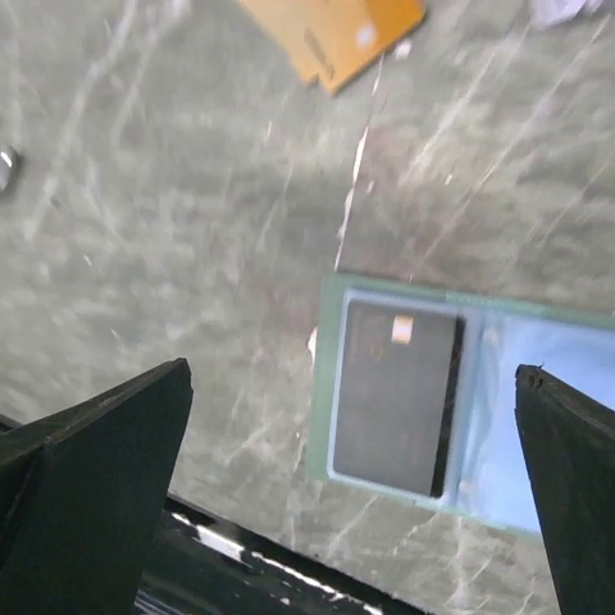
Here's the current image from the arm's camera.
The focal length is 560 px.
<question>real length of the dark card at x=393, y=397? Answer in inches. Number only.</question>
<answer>3.5</answer>
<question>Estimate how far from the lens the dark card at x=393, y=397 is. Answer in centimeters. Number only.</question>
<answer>26.2</answer>
